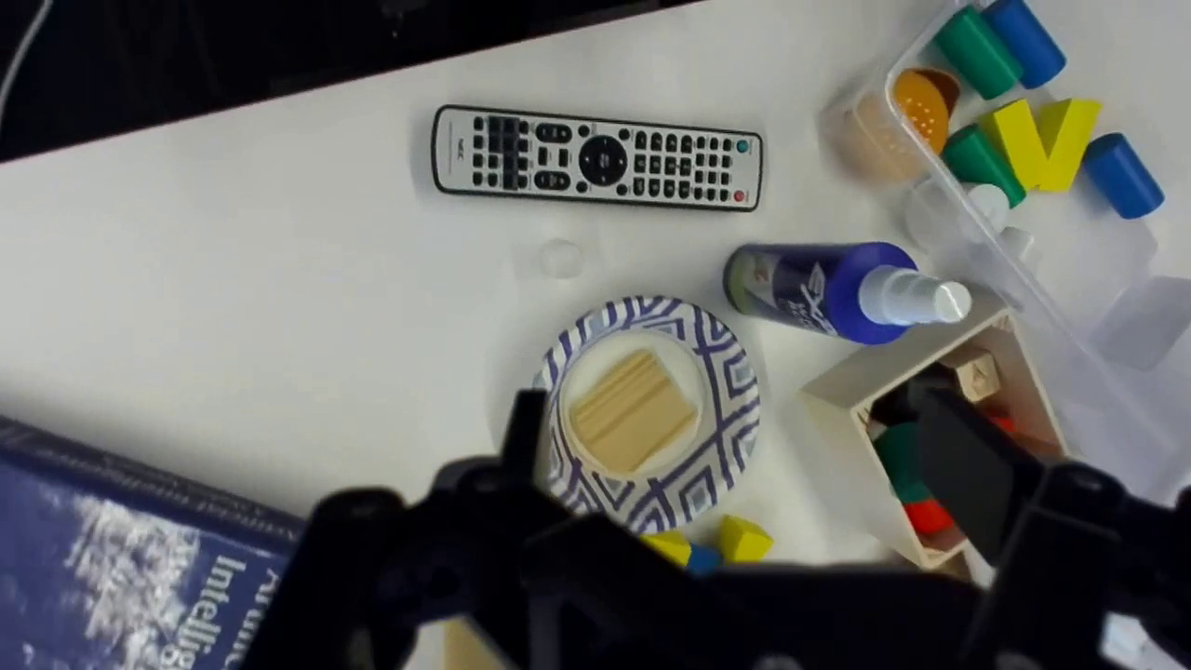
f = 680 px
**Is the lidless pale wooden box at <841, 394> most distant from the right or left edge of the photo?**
Left.

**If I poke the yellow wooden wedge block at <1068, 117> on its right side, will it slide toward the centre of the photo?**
Yes.

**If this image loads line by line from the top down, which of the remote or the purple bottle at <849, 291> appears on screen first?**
The remote.

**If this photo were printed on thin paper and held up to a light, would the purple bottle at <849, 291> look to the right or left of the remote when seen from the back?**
Left.

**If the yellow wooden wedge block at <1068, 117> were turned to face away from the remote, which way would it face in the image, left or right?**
Right.

